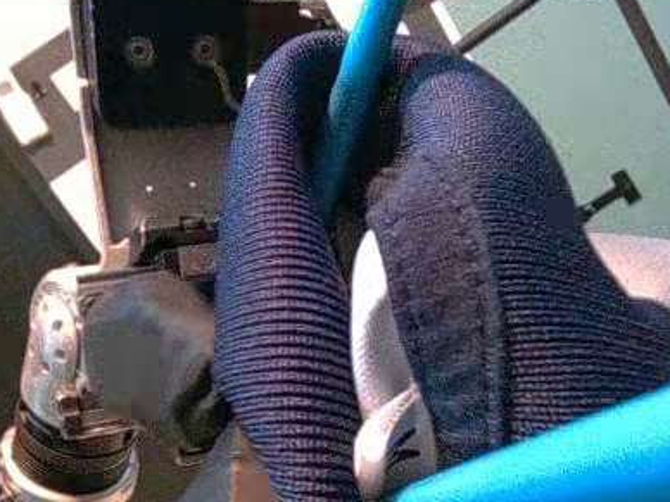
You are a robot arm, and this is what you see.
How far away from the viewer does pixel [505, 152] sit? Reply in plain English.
Looking through the camera, pixel [505, 152] is about 0.074 metres away.

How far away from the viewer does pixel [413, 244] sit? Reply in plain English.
Looking through the camera, pixel [413, 244] is about 0.068 metres away.

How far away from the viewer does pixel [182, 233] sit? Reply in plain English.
Looking through the camera, pixel [182, 233] is about 0.163 metres away.

